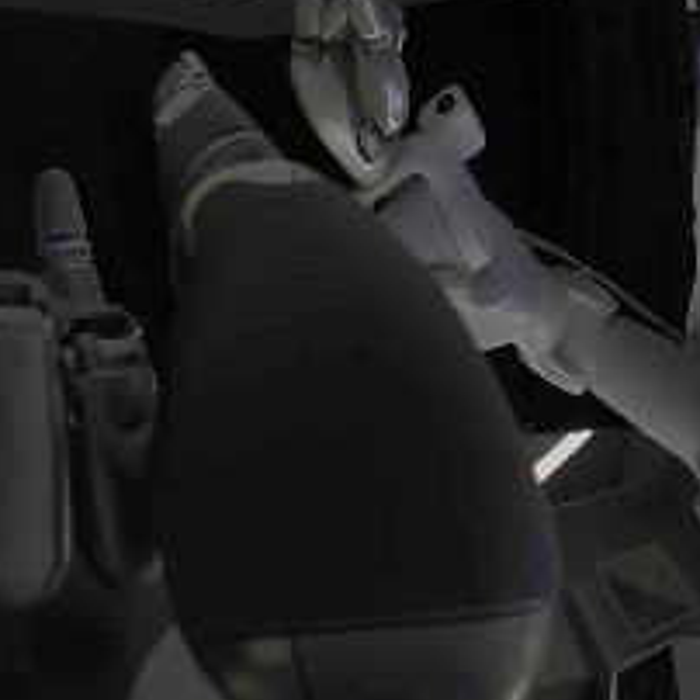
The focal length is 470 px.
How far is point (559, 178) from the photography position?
1427 mm

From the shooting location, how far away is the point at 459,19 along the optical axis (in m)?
1.229

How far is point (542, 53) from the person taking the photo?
133.2cm

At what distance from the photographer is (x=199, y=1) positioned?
0.460m

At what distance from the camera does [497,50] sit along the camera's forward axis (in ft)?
4.341
